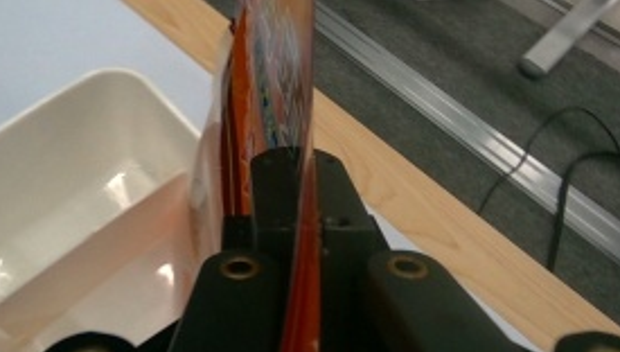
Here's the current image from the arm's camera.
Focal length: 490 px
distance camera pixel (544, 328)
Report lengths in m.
Around 0.349m.
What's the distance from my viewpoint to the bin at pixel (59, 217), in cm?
The camera is 30.0cm from the bin at pixel (59, 217).
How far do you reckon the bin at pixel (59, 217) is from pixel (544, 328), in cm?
About 32.7cm apart.
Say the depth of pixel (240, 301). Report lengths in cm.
It's 6.5cm away.
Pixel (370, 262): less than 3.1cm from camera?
No
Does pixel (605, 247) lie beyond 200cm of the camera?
No
